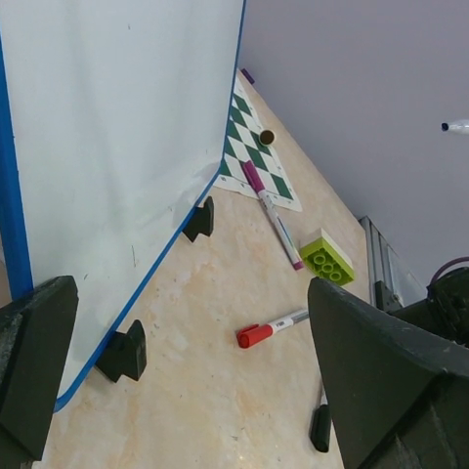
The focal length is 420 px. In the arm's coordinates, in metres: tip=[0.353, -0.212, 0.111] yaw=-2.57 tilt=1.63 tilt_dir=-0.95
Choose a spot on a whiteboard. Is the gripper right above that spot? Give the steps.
Whiteboard: pixel (105, 73)
Going straight down, the gripper lands at: (82, 362)
Error right in the picture ≈ -0.058 m, ignoring height (the point only appears right of the landing spot because of the viewpoint)
Error up in the picture ≈ 0.053 m
Picture right, in the arm's axes = (cos(yaw), sin(yaw)) = (cos(-2.57), sin(-2.57)) = (-0.841, -0.541)
Picture up, in the arm's axes = (-sin(yaw), cos(yaw)) = (0.541, -0.841)
Move = error right * picture right + error up * picture up = -0.058 * (-0.841, -0.541) + 0.053 * (0.541, -0.841) = (0.077, -0.013) m
New position = tip + move = (0.353, -0.212) + (0.077, -0.013) = (0.430, -0.225) m
Distance to move = sqrt(0.077^2 + (-0.013)^2) = 0.078 m
Lined up (within 0.02 m)? 0.078 >= 0.02, so no
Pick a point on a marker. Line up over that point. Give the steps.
Marker: pixel (249, 168)
Going straight down, the gripper lands at: (82, 362)
Error right in the picture ≈ 0.175 m
Error up in the picture ≈ 0.316 m
Picture right, in the arm's axes = (cos(yaw), sin(yaw)) = (cos(-2.57), sin(-2.57)) = (-0.841, -0.541)
Picture up, in the arm's axes = (-sin(yaw), cos(yaw)) = (0.541, -0.841)
Move = error right * picture right + error up * picture up = 0.175 * (-0.841, -0.541) + 0.316 * (0.541, -0.841) = (0.024, -0.360) m
New position = tip + move = (0.353, -0.212) + (0.024, -0.360) = (0.377, -0.572) m
Distance to move = sqrt(0.024^2 + (-0.360)^2) = 0.361 m
Lined up before the move (within 0.02 m)? 0.361 >= 0.02, so no
